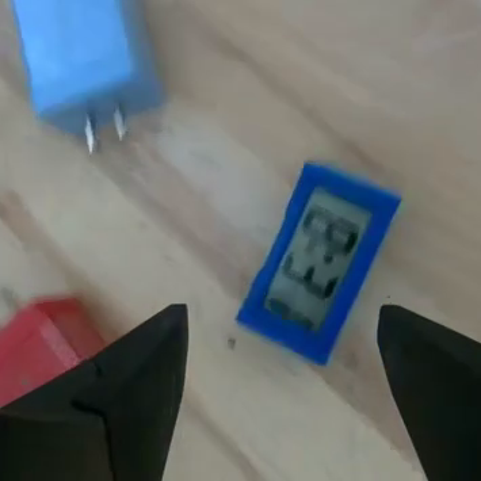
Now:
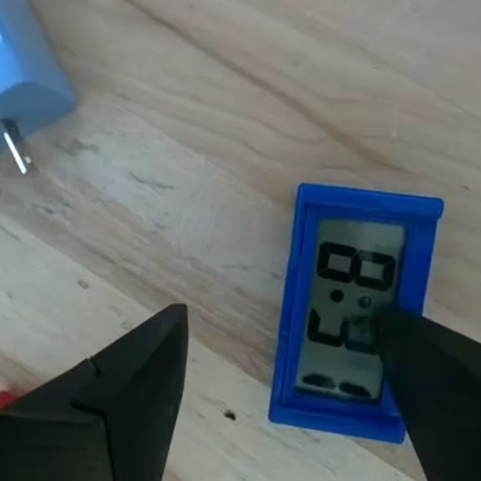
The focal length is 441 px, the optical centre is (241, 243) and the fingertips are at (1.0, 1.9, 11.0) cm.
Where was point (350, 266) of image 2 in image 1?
[325, 231]
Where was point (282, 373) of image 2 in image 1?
[254, 294]
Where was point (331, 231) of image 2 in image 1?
[318, 202]
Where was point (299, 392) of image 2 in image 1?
[262, 310]
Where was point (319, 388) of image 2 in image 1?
[277, 310]
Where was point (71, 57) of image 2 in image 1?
[167, 70]
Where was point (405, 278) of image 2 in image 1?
[362, 249]
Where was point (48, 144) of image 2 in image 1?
[140, 124]
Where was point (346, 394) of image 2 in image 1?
[295, 320]
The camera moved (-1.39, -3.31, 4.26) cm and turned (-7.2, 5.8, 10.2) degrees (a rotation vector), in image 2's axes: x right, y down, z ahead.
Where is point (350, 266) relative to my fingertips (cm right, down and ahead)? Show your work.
Same point in image 1: (325, 231)
Lens distortion: small
Without the rotation = (325, 231) rotated by (7.2, -5.8, -10.2) degrees = (272, 165)
Shift in y = 165 - 266 = -101 px
Pixels from centre = 165 - 243 = -78 px
Depth = (focal length * move down - pixels from centre * move ahead) / shift = (441 * (-3.31) - (-78) * 4.26) / (-101) = (-1459.71 - (-332.28)) / (-101) = -1127.43 / (-101) = 11.2 cm
Right of the camera = (x - centre x) * depth / focal length = (350 - 241) * 11.2 / 441 = 2.8 cm
Down from the camera = (y - centre y) * depth / focal length = (266 - 243) * 11.2 / 441 = 0.6 cm
Offset = (right, down, depth) - fingertips = (2.8, 0.6, 11.2) - (1.0, 1.9, 11.0) = (1.8, -1.3, 0.2) cm
If I closed now, would that point be between the fingertips? maybe
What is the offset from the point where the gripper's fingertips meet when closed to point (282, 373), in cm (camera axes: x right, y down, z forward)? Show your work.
Same point in image 1: (254, 294)
Lens distortion: small
Without the rotation = (254, 294) rotated by (7.2, -5.8, -10.2) degrees = (213, 240)
Shift in y = 240 - 373 = -133 px
Pixels from centre = 240 - 243 = -3 px
Depth = (focal length * move down - pixels from centre * move ahead) / shift = (441 * (-3.31) - (-3) * 4.26) / (-133) = (-1459.71 - (-12.78)) / (-133) = -1446.93 / (-133) = 10.9 cm
Right of the camera = (x - centre x) * depth / focal length = (282 - 241) * 10.9 / 441 = 1.0 cm
Down from the camera = (y - centre y) * depth / focal length = (373 - 243) * 10.9 / 441 = 3.2 cm
Offset = (right, down, depth) - fingertips = (1.0, 3.2, 10.9) - (1.0, 1.9, 11.0) = (0.0, 1.3, -0.1) cm
If I closed now, would that point be between the fingertips? maybe
